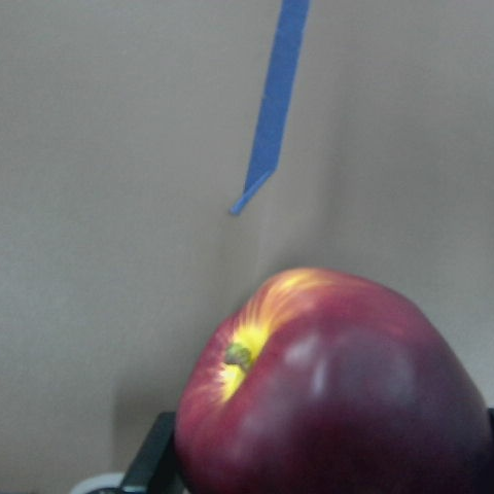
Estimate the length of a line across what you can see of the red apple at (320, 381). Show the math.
Physical span ≈ 8.4 cm
Edges: (188, 381), (471, 381)
Apparent span = 471 − 188 = 283 px
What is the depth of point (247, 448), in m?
0.11
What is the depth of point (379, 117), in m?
0.17
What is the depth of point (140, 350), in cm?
15.1
